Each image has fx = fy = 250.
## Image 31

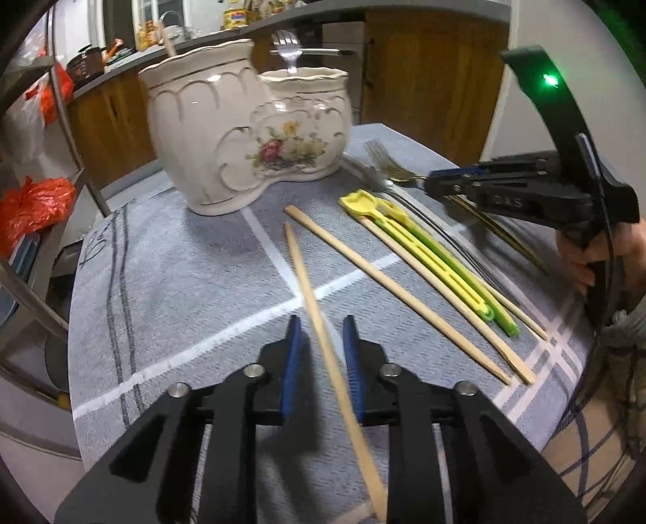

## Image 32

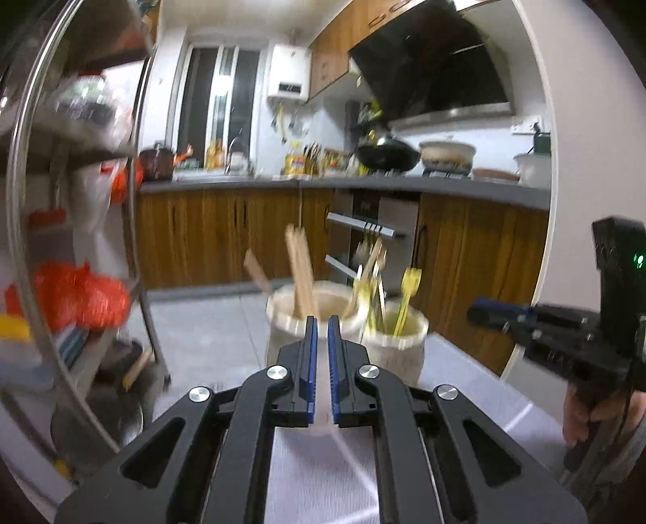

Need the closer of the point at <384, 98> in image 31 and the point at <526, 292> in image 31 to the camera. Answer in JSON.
{"estimate": "point at <526, 292> in image 31"}
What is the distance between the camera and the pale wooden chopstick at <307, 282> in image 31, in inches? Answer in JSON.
{"estimate_in": 5.9}
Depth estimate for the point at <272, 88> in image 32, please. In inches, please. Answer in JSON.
{"estimate_in": 65.7}
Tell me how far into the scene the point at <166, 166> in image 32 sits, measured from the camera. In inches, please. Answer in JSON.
{"estimate_in": 53.4}
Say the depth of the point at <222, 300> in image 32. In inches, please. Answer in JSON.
{"estimate_in": 62.8}
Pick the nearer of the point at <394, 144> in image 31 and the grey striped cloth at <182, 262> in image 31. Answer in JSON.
{"estimate": "grey striped cloth at <182, 262> in image 31"}
